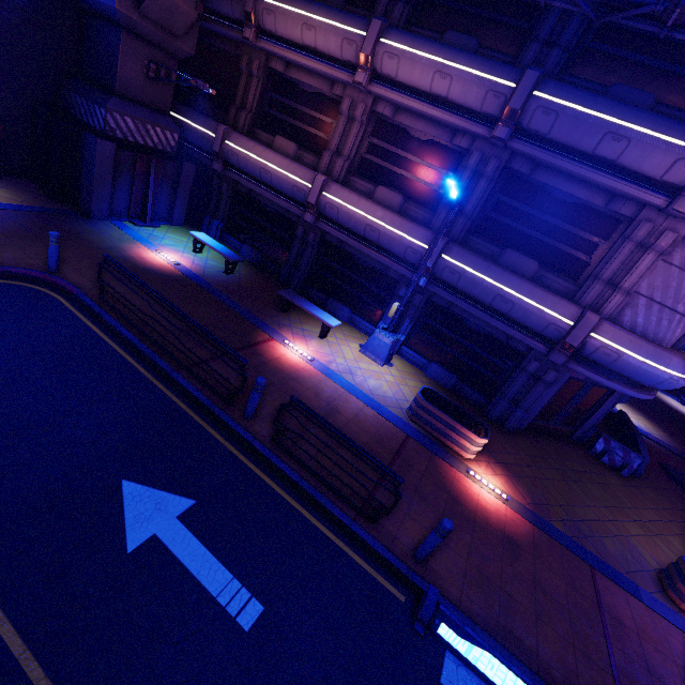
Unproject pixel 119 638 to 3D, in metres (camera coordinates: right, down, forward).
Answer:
(-2.60, 3.44, 3.98)

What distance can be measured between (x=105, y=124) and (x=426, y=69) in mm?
10939

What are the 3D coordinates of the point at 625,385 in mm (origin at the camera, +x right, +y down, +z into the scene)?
(8672, 1328, 10492)

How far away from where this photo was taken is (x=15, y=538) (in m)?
4.35

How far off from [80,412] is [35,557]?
253 cm

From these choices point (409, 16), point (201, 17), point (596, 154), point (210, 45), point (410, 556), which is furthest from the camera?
point (210, 45)

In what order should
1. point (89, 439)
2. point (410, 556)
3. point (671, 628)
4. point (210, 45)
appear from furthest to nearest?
point (210, 45) → point (671, 628) → point (410, 556) → point (89, 439)

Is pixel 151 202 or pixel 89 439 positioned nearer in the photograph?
pixel 89 439

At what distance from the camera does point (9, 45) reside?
1136 cm

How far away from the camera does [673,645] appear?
23.0 ft

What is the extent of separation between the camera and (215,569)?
497 centimetres

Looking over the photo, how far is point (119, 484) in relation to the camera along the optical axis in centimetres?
542

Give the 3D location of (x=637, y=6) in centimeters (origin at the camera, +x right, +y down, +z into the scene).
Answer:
(573, -652, 666)

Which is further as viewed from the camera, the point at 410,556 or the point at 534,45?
the point at 534,45

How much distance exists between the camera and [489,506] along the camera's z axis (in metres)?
8.29

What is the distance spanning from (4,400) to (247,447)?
4.14 m

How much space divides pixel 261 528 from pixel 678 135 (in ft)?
40.9

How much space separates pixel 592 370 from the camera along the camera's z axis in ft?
34.0

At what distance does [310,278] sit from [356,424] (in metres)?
7.94

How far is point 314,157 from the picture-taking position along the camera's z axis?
44.0 feet

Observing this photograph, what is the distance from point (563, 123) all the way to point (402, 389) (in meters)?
8.60

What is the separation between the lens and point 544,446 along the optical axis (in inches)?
480

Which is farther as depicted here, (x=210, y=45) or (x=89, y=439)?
(x=210, y=45)
